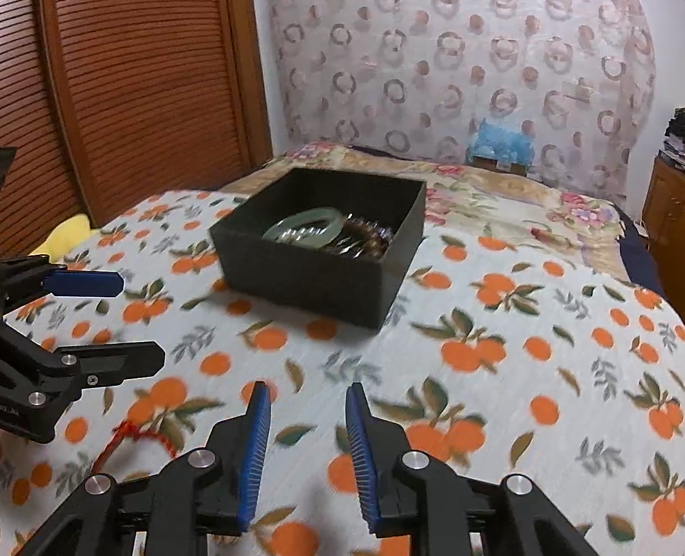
1. Tell me which of the surface at (368, 324) and the surface at (429, 411) is more distant from the lens.
The surface at (368, 324).
2. How do the surface at (507, 72) and the surface at (248, 446) compare, which is closer to the camera?
The surface at (248, 446).
3. For the log: distance between the surface at (507, 72) and the surface at (248, 446)? Report lengths in inches.
82.4 inches.
4. Does the surface at (432, 493) lie farther from the camera than the surface at (45, 141)?
No.
5. Work out how far the surface at (95, 79) is from the camera's viewpoint. Report lengths in inches.
25.2 inches.
6. If you measured straight from the surface at (429, 411) to the surface at (368, 324) with a ruler, what would you get? Report lengths in inches.
2.8 inches.
